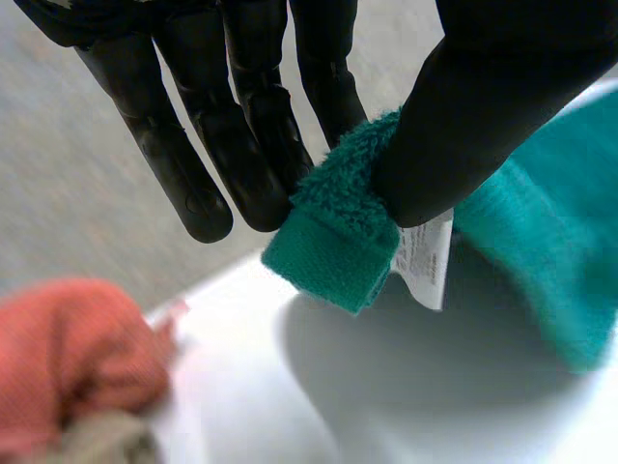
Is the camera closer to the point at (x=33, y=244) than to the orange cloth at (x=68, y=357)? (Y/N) N.
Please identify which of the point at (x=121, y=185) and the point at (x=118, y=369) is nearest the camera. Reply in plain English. The point at (x=118, y=369).
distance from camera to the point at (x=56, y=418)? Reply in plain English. Maybe 27.2 centimetres.
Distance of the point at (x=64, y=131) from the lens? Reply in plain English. Close to 51.7 centimetres.
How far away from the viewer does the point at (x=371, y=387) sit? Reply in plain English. It's 27.8 centimetres away.
